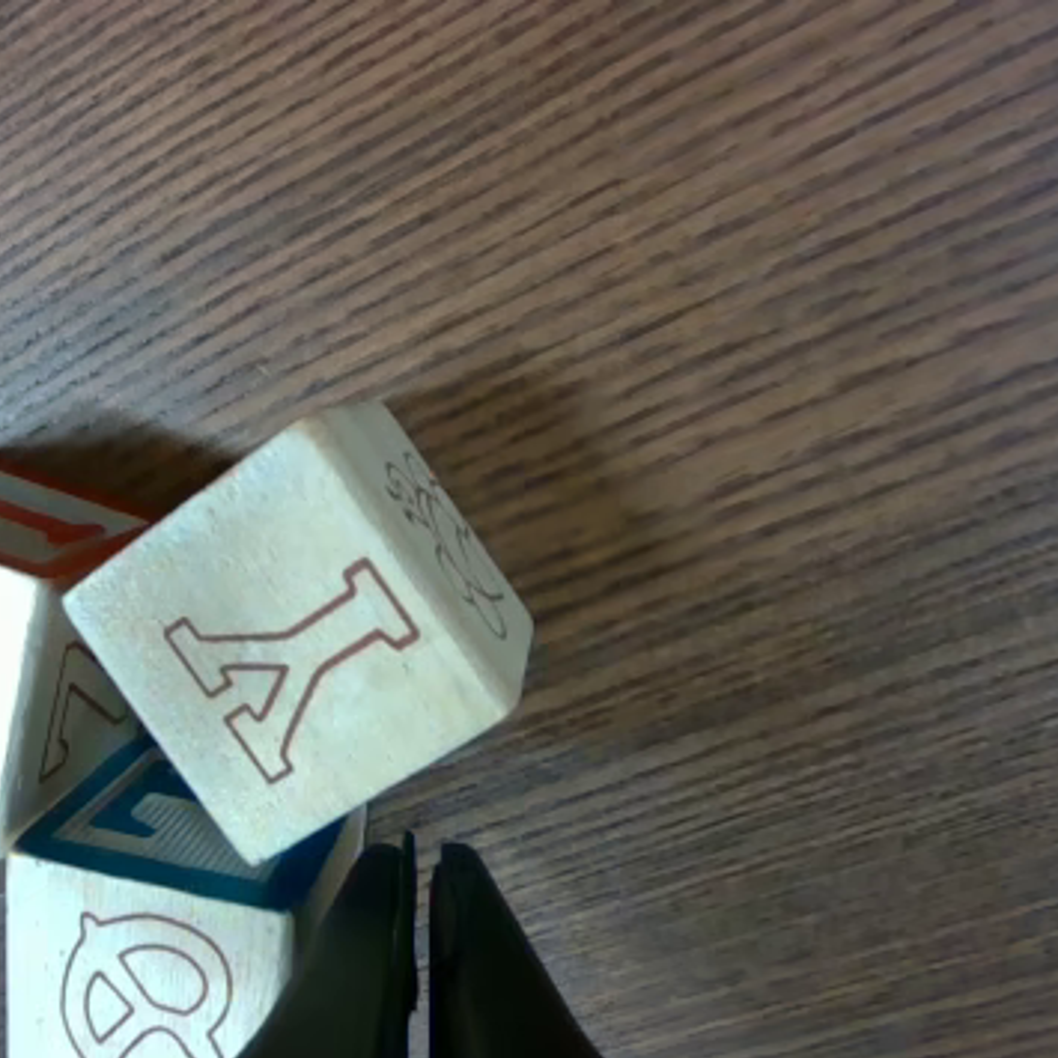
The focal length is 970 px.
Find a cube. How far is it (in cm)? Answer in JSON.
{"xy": [305, 627], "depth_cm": 8.2}
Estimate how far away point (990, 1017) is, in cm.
10.8
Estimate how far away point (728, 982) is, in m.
0.11
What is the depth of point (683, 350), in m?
0.10
